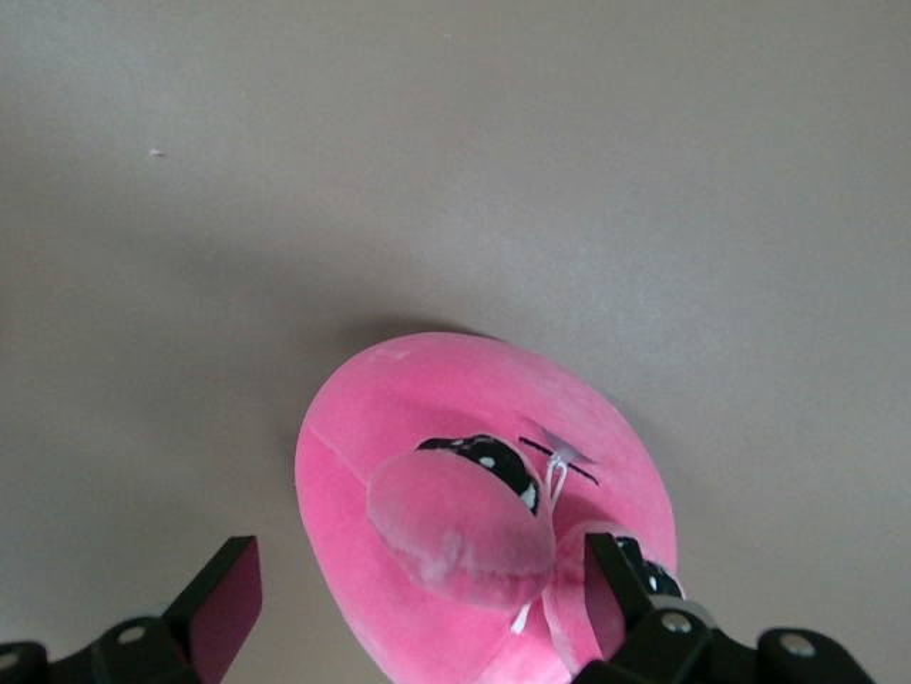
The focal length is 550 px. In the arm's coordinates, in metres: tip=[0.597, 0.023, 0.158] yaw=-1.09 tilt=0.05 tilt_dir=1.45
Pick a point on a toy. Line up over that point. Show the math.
Toy: pixel (460, 462)
Going straight down, the gripper lands at: (422, 545)
Error right in the image ≈ 0.012 m
Error up in the image ≈ 0.024 m
Image right, in the arm's axes = (cos(yaw), sin(yaw)) = (cos(-1.09), sin(-1.09)) = (0.462, -0.887)
Image up, in the arm's axes = (-sin(yaw), cos(yaw)) = (0.887, 0.462)
Move = error right × image right + error up × image up = 0.012 × (0.462, -0.887) + 0.024 × (0.887, 0.462) = (0.027, 0.000) m
Goal = tip + move = (0.597, 0.023) + (0.027, 0.000) = (0.624, 0.023) m
Distance to move = √(0.027² + 0.000²) = 0.027 m
Lined up to begin with (within 0.02 m)? 0.027 ≥ 0.02, so no
